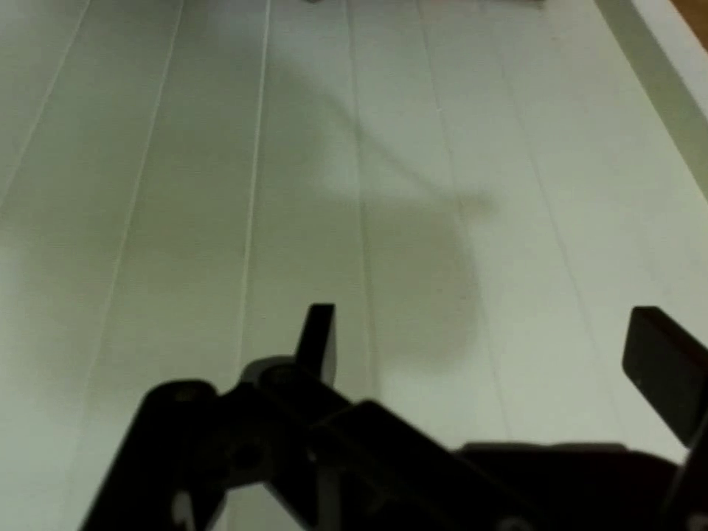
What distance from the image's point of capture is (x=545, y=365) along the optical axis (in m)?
0.377

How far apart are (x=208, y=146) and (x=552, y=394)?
314 mm

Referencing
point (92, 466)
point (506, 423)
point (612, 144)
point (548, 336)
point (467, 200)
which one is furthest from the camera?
point (612, 144)

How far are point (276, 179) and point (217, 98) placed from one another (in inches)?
4.03

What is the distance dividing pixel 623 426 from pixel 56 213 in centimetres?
40.6

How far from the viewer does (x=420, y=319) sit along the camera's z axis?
37.5 centimetres

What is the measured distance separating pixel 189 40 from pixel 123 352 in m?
0.316

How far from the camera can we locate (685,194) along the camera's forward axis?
50.7 centimetres

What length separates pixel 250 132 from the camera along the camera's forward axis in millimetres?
447

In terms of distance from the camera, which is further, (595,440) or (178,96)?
(178,96)

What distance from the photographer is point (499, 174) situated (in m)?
0.477

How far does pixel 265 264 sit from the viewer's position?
1.232 feet

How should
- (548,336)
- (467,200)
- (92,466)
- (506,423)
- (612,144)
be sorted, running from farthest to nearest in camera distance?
(612,144) > (467,200) > (548,336) > (506,423) > (92,466)

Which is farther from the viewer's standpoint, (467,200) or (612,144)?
(612,144)

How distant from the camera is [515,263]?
0.422 m

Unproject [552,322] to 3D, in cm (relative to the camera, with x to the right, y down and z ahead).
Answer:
(14.9, 4.3, 39.8)

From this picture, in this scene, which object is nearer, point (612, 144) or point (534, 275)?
point (534, 275)

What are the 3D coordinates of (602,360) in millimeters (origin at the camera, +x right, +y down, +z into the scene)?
(182, 69, 389)

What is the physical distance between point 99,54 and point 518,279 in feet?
1.287

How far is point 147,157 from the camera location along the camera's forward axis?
0.407 metres

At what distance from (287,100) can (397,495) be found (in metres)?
0.444

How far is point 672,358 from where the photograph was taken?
13.2 centimetres

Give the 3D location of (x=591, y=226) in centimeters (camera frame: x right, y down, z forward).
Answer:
(20.6, -3.4, 46.1)
